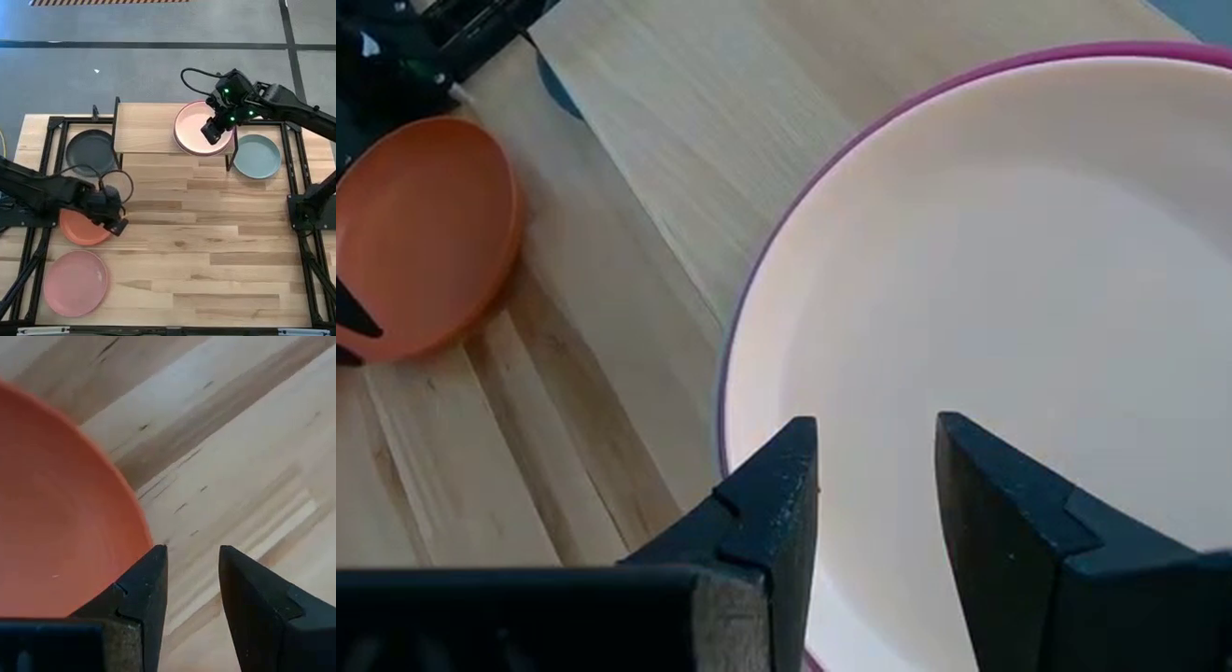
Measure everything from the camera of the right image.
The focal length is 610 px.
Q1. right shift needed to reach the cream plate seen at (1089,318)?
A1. Yes.

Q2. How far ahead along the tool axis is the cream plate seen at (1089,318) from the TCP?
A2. 68 millimeters.

